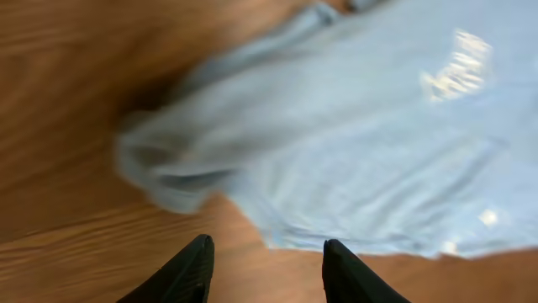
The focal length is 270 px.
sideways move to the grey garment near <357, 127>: 7.4 centimeters right
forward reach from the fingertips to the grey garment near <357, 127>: 14.4 centimeters
